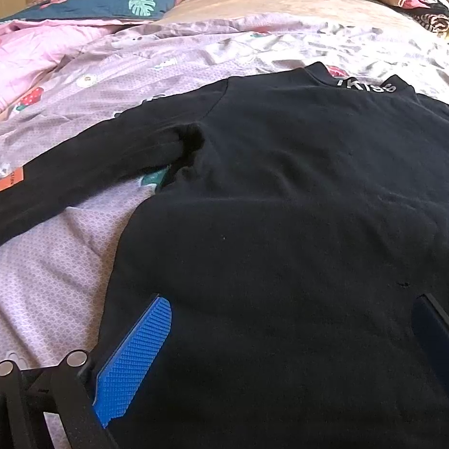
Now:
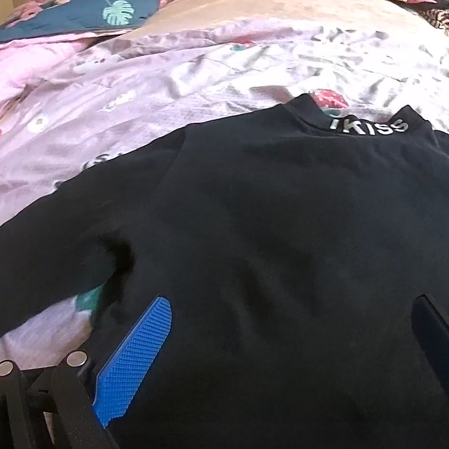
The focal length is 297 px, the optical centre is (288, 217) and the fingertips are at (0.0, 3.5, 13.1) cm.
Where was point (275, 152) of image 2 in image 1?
[297, 95]
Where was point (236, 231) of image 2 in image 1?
[273, 136]
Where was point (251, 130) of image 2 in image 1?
[279, 82]
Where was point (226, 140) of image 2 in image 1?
[261, 87]
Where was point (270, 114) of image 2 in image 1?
[292, 73]
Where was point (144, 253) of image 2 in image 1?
[208, 141]
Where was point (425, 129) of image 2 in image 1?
[409, 91]
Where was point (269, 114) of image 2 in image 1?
[291, 73]
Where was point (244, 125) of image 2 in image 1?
[274, 79]
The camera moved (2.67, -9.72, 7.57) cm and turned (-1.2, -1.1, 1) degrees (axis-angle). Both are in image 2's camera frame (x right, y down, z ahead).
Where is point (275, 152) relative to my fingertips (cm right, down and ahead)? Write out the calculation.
In image 1: (297, 95)
Lens distortion: too large to triangulate
Depth by eye ≈ 25.6 cm
Right of the camera = (x - centre x) × depth / focal length = (275 - 288) × 25.6 / 297 = -1.1 cm
Down from the camera = (y - centre y) × depth / focal length = (152 - 217) × 25.6 / 297 = -5.6 cm
Offset = (right, down, depth) - fingertips = (-1.1, -5.6, 25.6) - (0.0, 3.5, 13.1) = (-1.1, -9.1, 12.5) cm
Is that point where the fingertips would close? no
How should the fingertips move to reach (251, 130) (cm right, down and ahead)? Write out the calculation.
In image 1: (279, 82)
Lens distortion: too large to triangulate
Depth by eye ≈ 27.6 cm
Right of the camera ≈ -3.6 cm
Down from the camera ≈ -8.4 cm
Offset = (right, down, depth) - fingertips = (-3.6, -8.4, 27.6) - (0.0, 3.5, 13.1) = (-3.6, -11.9, 14.5) cm
Is that point where the fingertips would close? no
